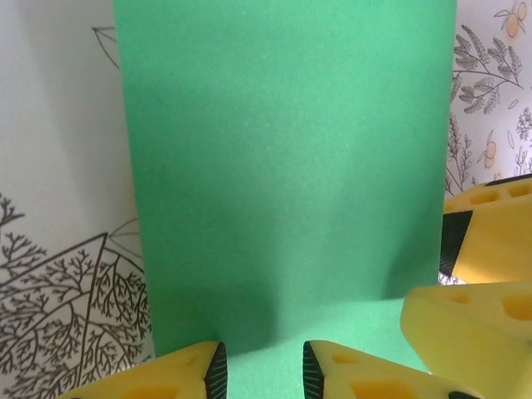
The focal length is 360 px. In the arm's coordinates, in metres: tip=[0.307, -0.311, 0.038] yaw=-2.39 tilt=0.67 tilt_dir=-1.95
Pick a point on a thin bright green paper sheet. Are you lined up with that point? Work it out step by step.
Thin bright green paper sheet: at (286, 120)
Spot straight below the gripper: (255, 349)
Gap right in the image ≈ 0.009 m
Gap up in the image ≈ 0.059 m
Image right, in the arm's axes = (cos(yaw), sin(yaw)) = (cos(-2.39), sin(-2.39)) = (-0.731, -0.683)
Image up, in the arm's axes = (-sin(yaw), cos(yaw)) = (0.683, -0.731)
Move = gap right × image right + gap up × image up = 0.009 × (-0.731, -0.683) + 0.059 × (0.683, -0.731) = (0.034, -0.049) m
New position = tip + move = (0.307, -0.311) + (0.034, -0.049) = (0.341, -0.360) m
Length of the move = √(0.034² + (-0.049)²) = 0.060 m
Lined up (within 0.02 m)? 0.060 ≥ 0.02, so no
